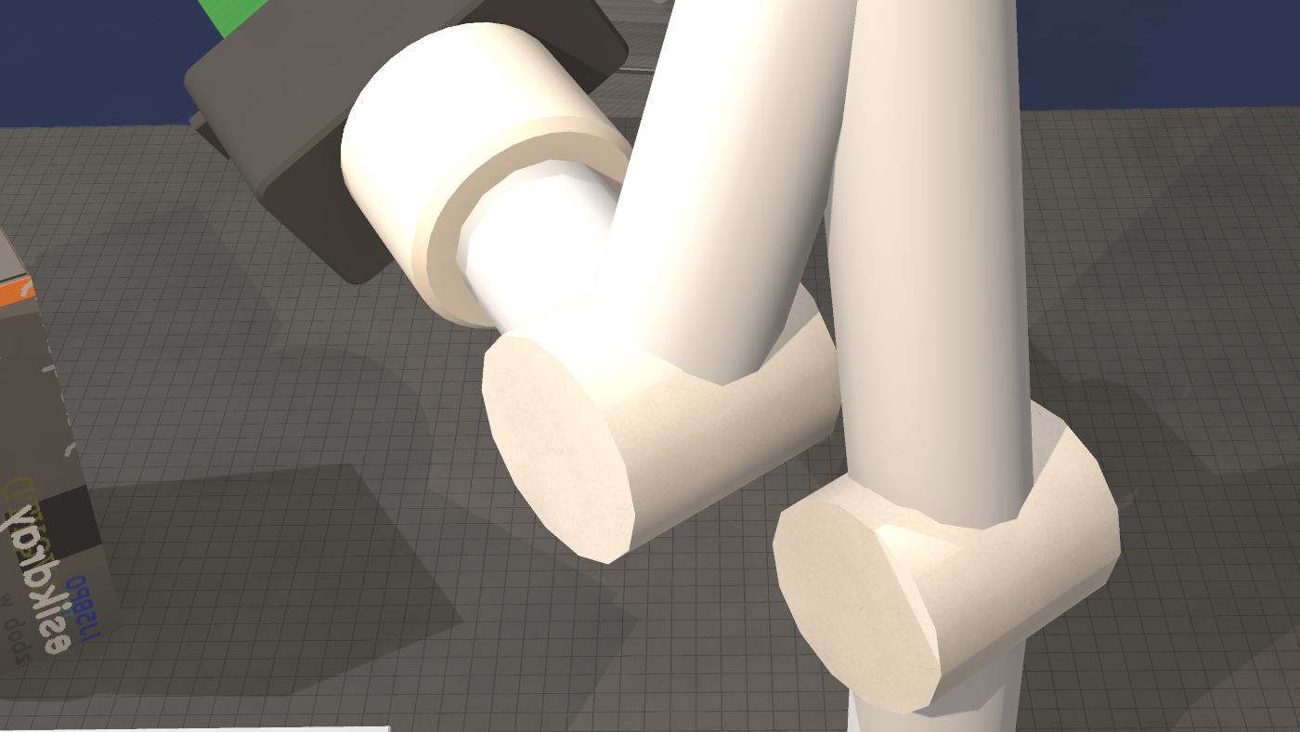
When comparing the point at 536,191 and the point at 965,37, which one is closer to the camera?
the point at 965,37

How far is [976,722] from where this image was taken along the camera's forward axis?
20.88 inches

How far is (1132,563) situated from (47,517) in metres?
0.391

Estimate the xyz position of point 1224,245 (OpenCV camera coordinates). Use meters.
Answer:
(0.259, -0.054, 0.908)

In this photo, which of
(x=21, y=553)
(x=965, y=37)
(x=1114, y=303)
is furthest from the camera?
(x=1114, y=303)

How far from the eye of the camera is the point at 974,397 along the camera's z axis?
0.472 meters

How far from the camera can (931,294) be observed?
457 millimetres

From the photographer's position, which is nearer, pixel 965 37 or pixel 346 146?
pixel 965 37

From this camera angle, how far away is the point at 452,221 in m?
0.525

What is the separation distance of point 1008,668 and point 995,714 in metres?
0.016

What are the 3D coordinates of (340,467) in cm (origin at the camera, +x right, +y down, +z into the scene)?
(-12.4, 4.1, 80.4)

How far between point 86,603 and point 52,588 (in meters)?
0.016

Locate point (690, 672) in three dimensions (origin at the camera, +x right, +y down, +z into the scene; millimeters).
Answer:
(14, 108, 710)

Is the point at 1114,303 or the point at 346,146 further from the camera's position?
the point at 1114,303

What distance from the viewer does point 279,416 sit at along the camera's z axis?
831 mm

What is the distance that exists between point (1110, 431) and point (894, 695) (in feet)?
1.078

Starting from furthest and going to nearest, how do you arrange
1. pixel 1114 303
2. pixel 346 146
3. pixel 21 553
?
1. pixel 1114 303
2. pixel 21 553
3. pixel 346 146

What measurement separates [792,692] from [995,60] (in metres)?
0.322

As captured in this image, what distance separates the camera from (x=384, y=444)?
0.815 metres

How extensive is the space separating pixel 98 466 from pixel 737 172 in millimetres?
447

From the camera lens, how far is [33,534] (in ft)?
2.273

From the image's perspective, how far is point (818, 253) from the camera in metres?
0.913

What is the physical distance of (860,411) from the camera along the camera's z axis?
48.5 cm
